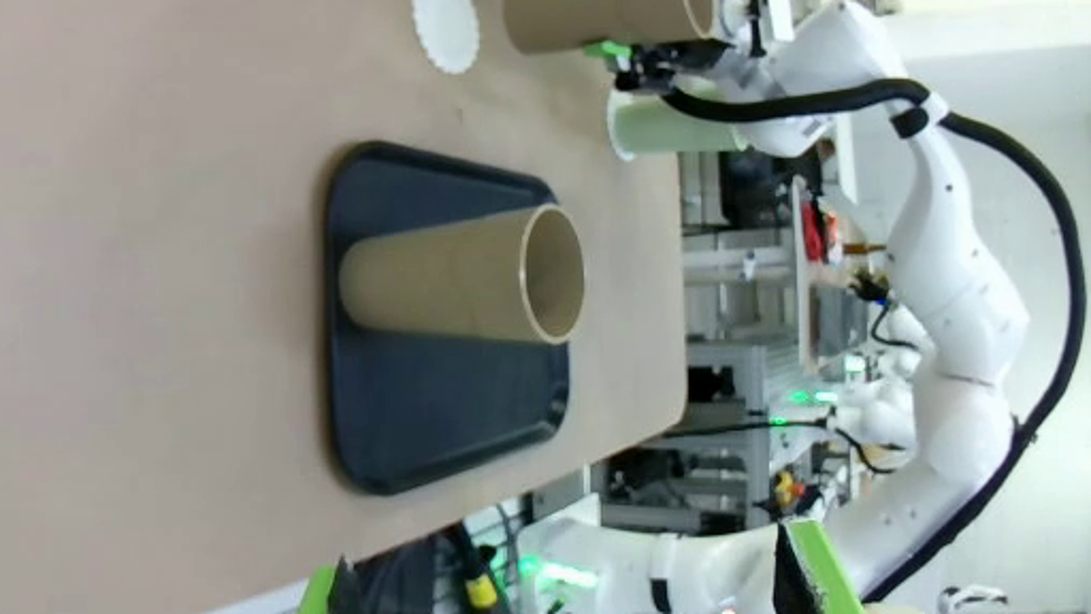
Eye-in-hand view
Input: For a 18 centimetres opening, is the tan cup at x=499, y=276 narrow enough?
a. Yes b. No
Output: a
Input: Pick the farther one: the tan cup at x=499, y=276 or the pale mint green tumbler.
a. the pale mint green tumbler b. the tan cup
Output: a
Input: What is the maximum extent of the tan cup at x=499, y=276?
a. 31 centimetres b. 56 centimetres c. 17 centimetres
Output: c
